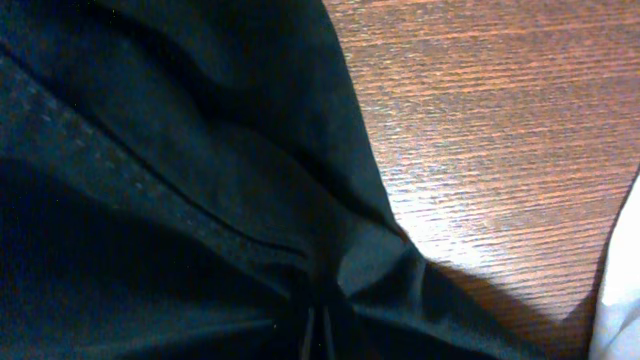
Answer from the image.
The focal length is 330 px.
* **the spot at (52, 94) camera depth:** 8.6 cm
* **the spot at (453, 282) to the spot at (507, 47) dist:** 7.7 cm
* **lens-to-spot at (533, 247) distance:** 11.3 cm
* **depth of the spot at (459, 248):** 11.0 cm
